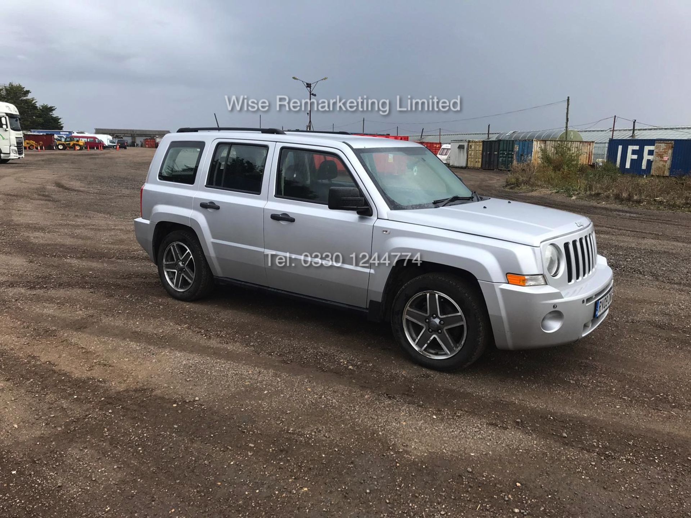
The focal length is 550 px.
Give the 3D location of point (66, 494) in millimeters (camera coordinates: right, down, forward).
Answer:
(-1491, 1262, 2936)

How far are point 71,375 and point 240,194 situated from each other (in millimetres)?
2269

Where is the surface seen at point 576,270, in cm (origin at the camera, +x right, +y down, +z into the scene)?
(182, 9, 433)

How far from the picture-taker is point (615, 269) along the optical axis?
8.22 m

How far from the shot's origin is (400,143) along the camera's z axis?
564 cm

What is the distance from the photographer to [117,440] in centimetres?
345

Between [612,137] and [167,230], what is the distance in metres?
45.4

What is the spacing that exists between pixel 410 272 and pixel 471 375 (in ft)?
3.21

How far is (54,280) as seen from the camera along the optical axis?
7.11 m

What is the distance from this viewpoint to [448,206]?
4.86m

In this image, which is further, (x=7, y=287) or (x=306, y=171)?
(x=7, y=287)

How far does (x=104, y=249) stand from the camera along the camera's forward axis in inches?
358

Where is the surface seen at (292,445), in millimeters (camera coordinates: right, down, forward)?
(-329, 1163, 3428)

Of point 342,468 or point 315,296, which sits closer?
point 342,468

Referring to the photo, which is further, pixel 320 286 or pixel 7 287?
pixel 7 287

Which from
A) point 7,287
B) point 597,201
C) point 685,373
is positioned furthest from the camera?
point 597,201

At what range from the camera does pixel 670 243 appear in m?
10.8

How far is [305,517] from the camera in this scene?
2795 mm

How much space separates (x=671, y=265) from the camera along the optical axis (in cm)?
862

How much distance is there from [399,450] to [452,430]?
45 centimetres

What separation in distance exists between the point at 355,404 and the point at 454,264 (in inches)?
50.8

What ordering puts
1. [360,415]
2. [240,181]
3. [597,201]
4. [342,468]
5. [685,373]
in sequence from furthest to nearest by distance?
1. [597,201]
2. [240,181]
3. [685,373]
4. [360,415]
5. [342,468]

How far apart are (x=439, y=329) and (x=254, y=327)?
1.98 metres
